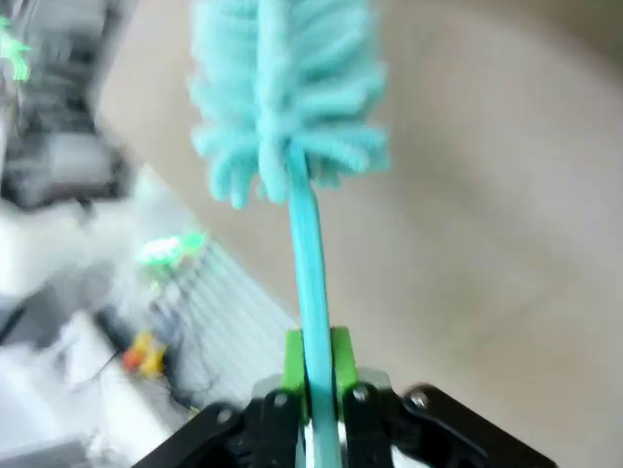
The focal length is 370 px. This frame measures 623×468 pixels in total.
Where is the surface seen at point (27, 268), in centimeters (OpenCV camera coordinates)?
(-39.2, 4.4, 40.1)

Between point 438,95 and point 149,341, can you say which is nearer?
point 438,95

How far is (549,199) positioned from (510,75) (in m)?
0.108

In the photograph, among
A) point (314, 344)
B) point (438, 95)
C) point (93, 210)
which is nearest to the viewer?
point (314, 344)

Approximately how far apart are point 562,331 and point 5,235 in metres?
0.636

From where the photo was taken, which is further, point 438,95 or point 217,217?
point 217,217

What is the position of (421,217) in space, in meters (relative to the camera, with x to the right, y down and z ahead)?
(0.099, -0.015, 0.321)

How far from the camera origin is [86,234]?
19.76 inches

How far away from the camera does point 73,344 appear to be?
80.9 cm

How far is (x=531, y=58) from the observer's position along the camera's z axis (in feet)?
0.799

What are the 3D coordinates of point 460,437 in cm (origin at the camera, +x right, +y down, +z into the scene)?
(3.8, 5.1, 7.8)

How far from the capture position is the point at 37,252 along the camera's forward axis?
419mm

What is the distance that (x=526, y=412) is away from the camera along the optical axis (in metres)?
0.258

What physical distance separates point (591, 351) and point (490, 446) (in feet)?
0.788

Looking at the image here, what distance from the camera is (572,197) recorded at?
0.234 m

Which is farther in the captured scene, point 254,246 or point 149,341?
point 149,341

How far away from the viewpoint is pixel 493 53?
0.869ft

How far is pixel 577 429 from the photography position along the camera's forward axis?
225mm

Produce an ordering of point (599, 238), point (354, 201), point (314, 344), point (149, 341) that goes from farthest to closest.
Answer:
1. point (149, 341)
2. point (354, 201)
3. point (599, 238)
4. point (314, 344)

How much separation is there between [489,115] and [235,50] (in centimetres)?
23.0

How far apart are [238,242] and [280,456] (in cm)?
32.0

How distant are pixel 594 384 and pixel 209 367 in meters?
0.596

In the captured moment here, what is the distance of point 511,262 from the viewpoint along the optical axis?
0.270 meters
